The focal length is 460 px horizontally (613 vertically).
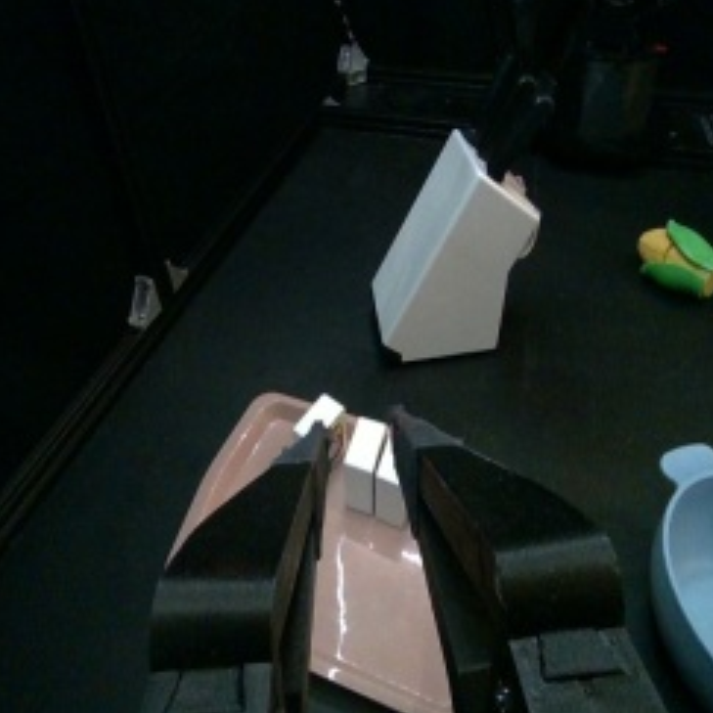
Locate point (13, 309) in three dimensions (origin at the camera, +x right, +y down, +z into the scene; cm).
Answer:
(-27.0, -2.8, 35.7)

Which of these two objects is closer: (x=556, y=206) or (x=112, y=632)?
(x=112, y=632)

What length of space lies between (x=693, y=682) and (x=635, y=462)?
15.5cm

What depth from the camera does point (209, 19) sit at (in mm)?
525

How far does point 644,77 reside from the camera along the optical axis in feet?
2.124

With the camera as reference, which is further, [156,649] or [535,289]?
[535,289]

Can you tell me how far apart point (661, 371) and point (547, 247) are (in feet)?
0.588

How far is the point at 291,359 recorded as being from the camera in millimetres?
472

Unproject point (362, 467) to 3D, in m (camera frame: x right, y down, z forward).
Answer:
(0.004, 0.062, 0.340)

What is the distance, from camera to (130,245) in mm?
458

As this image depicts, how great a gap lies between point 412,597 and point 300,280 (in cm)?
31.5

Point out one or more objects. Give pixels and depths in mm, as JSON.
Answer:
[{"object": "salmon board", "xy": [344, 576], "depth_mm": 337}]

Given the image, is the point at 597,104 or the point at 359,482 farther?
the point at 597,104

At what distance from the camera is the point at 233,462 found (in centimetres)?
38.5

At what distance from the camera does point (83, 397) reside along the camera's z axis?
0.422 m

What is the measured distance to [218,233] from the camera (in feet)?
1.879

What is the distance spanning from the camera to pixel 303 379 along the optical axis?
45.5 centimetres

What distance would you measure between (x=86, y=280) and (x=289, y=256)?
0.761 ft
